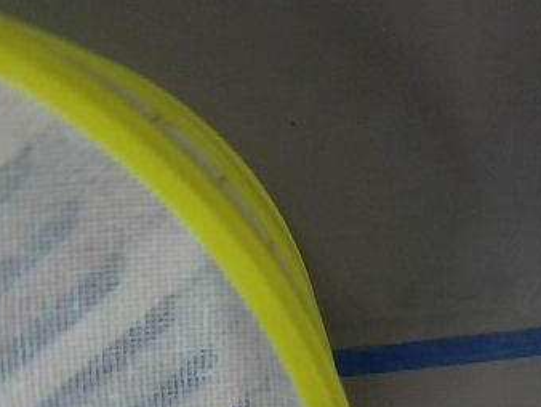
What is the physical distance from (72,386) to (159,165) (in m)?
0.062

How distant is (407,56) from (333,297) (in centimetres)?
8.1

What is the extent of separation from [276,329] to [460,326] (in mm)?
140

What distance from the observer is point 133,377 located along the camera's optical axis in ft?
0.504

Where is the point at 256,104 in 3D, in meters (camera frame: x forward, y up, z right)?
(0.237, 0.031, -0.004)

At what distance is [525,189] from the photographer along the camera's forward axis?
0.789 feet

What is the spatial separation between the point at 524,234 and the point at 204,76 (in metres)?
0.116

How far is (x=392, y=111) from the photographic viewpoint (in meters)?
0.237

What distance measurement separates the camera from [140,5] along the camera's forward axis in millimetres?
233

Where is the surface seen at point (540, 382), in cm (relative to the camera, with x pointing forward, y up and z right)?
(24.8, -6.2, 9.3)

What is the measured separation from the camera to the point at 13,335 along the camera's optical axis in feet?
0.500

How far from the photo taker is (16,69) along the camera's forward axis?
12.0cm

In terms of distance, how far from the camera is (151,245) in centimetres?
14.9

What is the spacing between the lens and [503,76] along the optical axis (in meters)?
0.236

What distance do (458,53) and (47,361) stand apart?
156mm

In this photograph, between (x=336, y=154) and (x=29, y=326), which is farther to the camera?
(x=336, y=154)

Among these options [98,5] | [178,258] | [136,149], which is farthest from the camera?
[98,5]

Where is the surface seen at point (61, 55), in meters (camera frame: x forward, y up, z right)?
(0.128, 0.025, -0.035)

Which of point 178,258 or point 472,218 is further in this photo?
point 472,218

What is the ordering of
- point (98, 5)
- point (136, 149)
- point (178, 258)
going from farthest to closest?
point (98, 5)
point (178, 258)
point (136, 149)

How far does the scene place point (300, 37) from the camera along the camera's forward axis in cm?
23.5

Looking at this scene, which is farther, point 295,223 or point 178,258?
point 295,223
